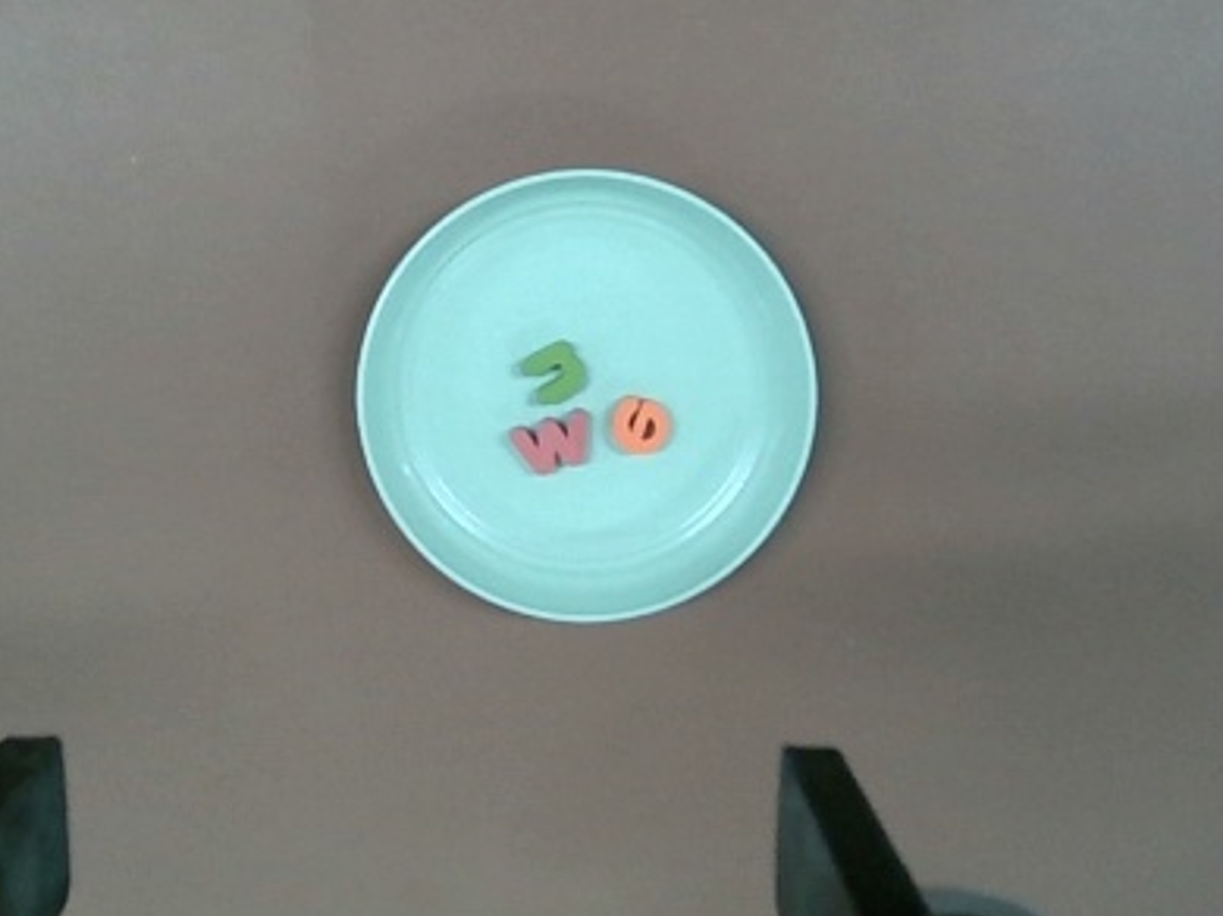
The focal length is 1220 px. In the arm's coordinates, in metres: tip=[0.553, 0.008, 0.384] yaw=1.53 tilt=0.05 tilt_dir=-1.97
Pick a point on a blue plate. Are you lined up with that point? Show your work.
Blue plate: pixel (619, 265)
Where the gripper would land: (521, 381)
Gap right in the image ≈ 0.044 m
Gap up in the image ≈ 0.052 m
Image right, in the arm's axes = (cos(yaw), sin(yaw)) = (cos(1.53), sin(1.53)) = (0.041, 0.999)
Image up, in the arm's axes = (-sin(yaw), cos(yaw)) = (-0.999, 0.041)
Move = gap right * image right + gap up * image up = 0.044 * (0.041, 0.999) + 0.052 * (-0.999, 0.041) = (-0.050, 0.046) m
New position = tip + move = (0.553, 0.008) + (-0.050, 0.046) = (0.503, 0.054) m
Distance to move = sqrt((-0.050)^2 + 0.046^2) = 0.068 m
Lined up (within 0.02 m)? 0.068 >= 0.02, so no
